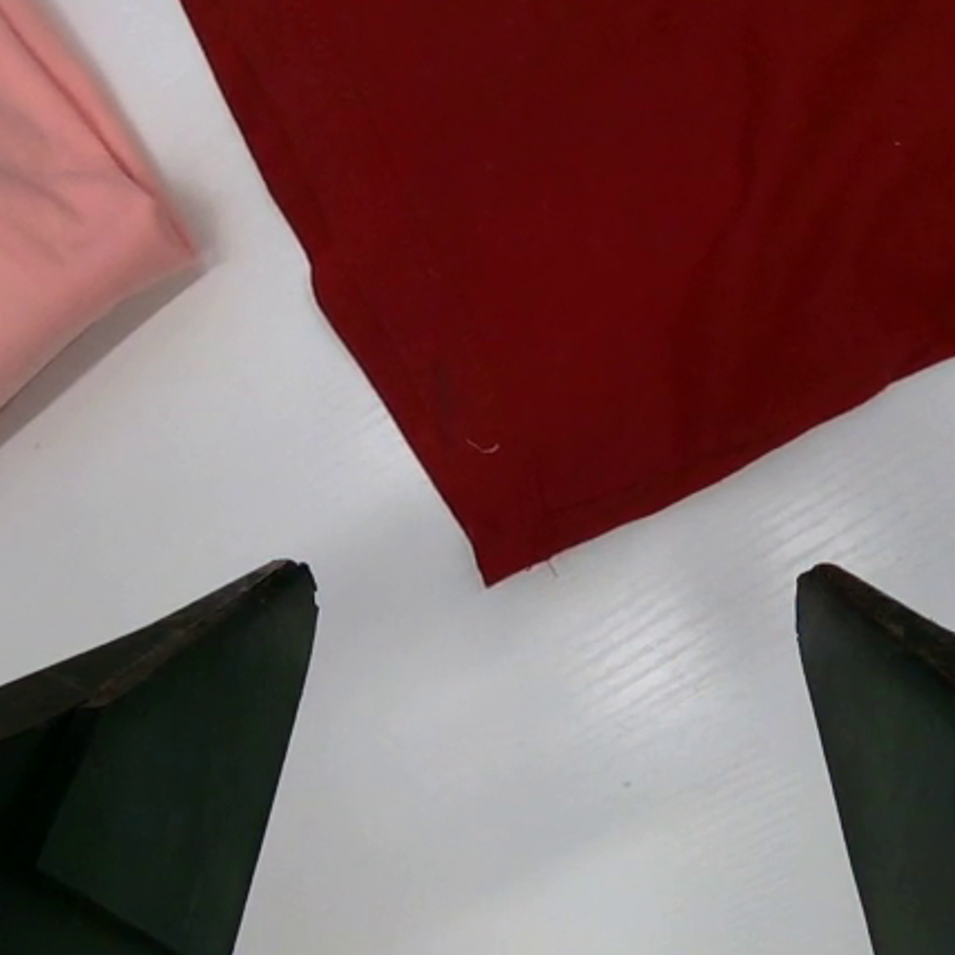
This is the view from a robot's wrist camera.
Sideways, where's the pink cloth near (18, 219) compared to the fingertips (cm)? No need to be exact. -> Should be 15 cm left.
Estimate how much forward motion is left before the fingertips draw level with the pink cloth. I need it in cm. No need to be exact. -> About 12 cm along the axis.
